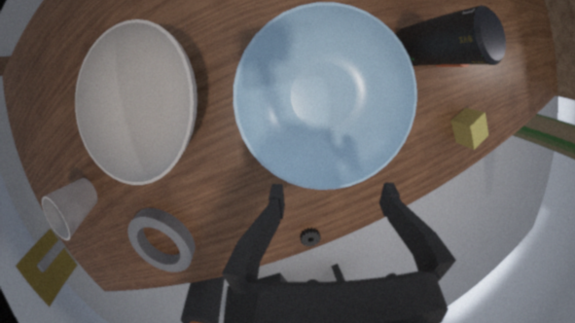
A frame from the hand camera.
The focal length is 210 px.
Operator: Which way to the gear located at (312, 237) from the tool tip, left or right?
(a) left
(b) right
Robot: a
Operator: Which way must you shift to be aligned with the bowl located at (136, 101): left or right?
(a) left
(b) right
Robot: a
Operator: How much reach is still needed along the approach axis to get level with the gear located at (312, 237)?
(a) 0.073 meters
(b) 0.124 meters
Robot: a
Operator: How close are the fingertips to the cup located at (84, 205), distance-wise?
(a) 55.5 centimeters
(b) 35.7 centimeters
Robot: b
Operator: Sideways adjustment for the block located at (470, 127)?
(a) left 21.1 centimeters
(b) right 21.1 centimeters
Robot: b
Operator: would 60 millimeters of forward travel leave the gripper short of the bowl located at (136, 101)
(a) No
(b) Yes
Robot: b
